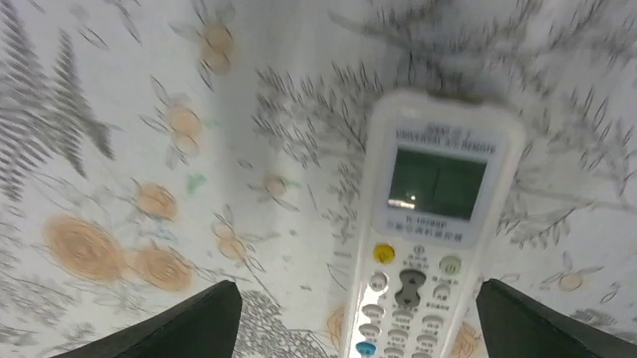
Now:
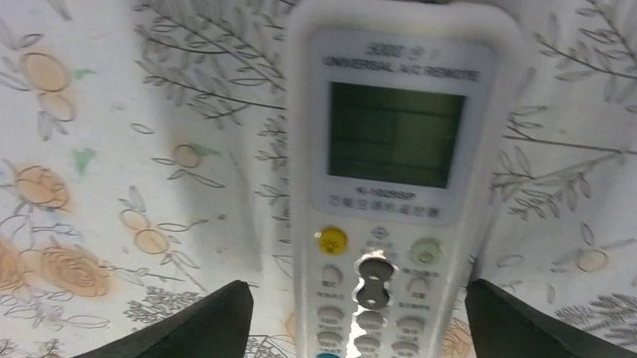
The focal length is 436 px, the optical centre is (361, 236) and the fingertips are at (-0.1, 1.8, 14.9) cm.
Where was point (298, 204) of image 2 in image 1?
[363, 226]
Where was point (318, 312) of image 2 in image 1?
[364, 307]
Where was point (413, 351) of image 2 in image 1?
[433, 342]
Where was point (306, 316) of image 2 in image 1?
[354, 310]
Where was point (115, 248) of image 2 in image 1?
[202, 251]
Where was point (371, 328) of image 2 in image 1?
[403, 322]
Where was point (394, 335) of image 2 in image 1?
[420, 329]
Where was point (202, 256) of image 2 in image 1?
[270, 262]
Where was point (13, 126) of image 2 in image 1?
[148, 156]
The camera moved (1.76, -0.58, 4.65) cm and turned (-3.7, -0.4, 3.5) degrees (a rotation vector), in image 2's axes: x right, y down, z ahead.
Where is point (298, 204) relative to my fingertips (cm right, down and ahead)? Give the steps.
Match in image 1: (363, 226)
Lens distortion: small
Corrected for the turn = (363, 226) rotated by (3.7, 0.4, -3.5) degrees = (365, 198)
Shift in x = 365 - 298 = 67 px
Pixels from centre = 365 - 361 = 4 px
Depth = (focal length * move right - pixels from centre * move ahead) / shift = (436 * 1.76 - 4 * 4.65) / 67 = (767.36 - 18.6) / 67 = 748.76 / 67 = 11.2 cm
Right of the camera = (x - centre x) * depth / focal length = (298 - 361) * 11.2 / 436 = -1.6 cm
Down from the camera = (y - centre y) * depth / focal length = (204 - 236) * 11.2 / 436 = -0.8 cm
Offset = (right, down, depth) - fingertips = (-1.6, -0.8, 11.2) - (-0.1, 1.8, 14.9) = (-1.5, -2.6, -3.7) cm
Between the fingers? no
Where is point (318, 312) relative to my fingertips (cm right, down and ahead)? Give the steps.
Match in image 1: (364, 307)
Lens distortion: small
Corrected for the turn = (364, 307) rotated by (3.7, 0.4, -3.5) degrees = (370, 278)
Shift in x = 370 - 318 = 52 px
Pixels from centre = 370 - 361 = 9 px
Depth = (focal length * move right - pixels from centre * move ahead) / shift = (436 * 1.76 - 9 * 4.65) / 52 = (767.36 - 41.85) / 52 = 725.51 / 52 = 14.0 cm
Right of the camera = (x - centre x) * depth / focal length = (318 - 361) * 14.0 / 436 = -1.4 cm
Down from the camera = (y - centre y) * depth / focal length = (312 - 236) * 14.0 / 436 = 2.4 cm
Offset = (right, down, depth) - fingertips = (-1.4, 2.4, 14.0) - (-0.1, 1.8, 14.9) = (-1.3, 0.6, -0.9) cm
Between the fingers? yes
